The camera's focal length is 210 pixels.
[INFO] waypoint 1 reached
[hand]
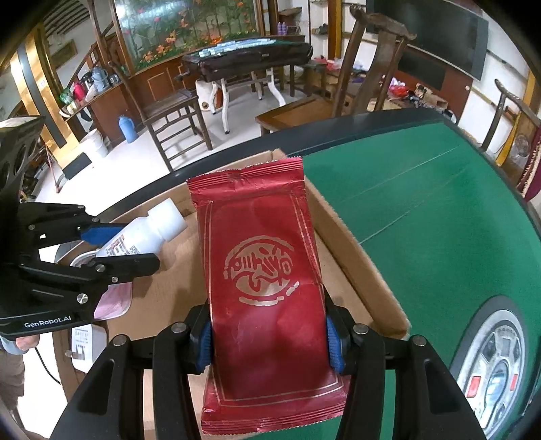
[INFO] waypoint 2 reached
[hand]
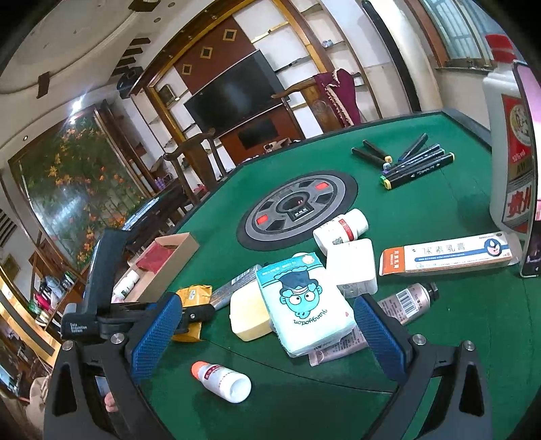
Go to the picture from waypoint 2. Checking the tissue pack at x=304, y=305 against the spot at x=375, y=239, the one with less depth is the tissue pack at x=304, y=305.
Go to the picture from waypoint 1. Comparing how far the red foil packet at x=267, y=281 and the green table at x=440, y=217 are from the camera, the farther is the green table.
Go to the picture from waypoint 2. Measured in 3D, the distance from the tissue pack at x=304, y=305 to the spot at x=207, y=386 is 11.3 centimeters.
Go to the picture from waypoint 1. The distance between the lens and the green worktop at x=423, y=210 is 19.8 centimeters.
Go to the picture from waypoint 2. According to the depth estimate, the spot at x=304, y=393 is 12.1 centimeters from the camera.
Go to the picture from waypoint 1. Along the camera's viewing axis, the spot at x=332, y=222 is 15.5 centimeters out.
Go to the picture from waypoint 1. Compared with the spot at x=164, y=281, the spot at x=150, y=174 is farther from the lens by 132.1 centimeters.
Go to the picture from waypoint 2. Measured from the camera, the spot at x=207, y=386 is 13.7 centimeters away.
